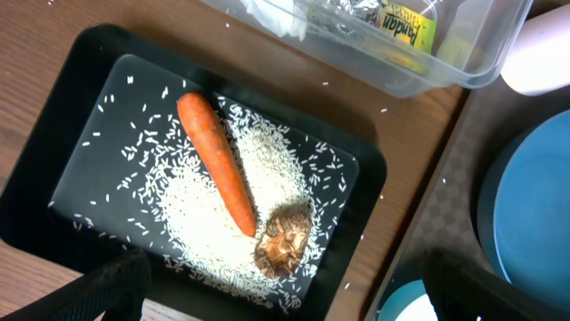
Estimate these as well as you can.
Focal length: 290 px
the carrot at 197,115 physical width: 2.3 cm
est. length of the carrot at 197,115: 13.2 cm
